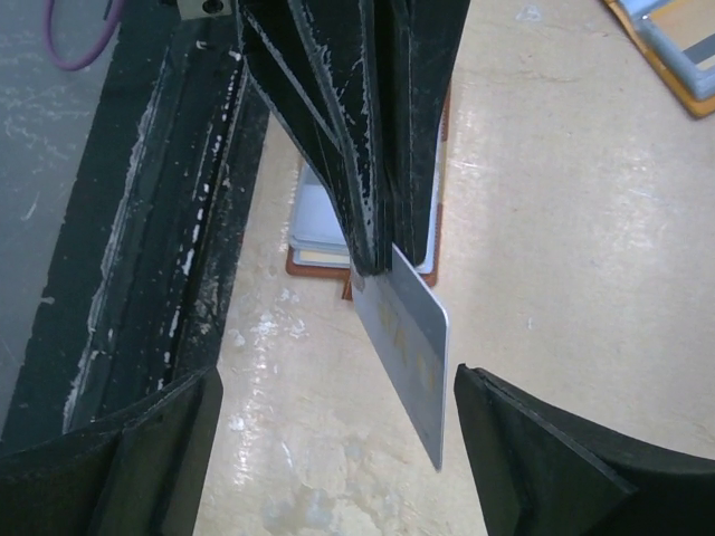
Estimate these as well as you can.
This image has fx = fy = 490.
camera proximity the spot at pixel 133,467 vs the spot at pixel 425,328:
the spot at pixel 133,467
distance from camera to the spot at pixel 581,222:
12.7 inches
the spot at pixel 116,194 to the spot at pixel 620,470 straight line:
15.1 inches
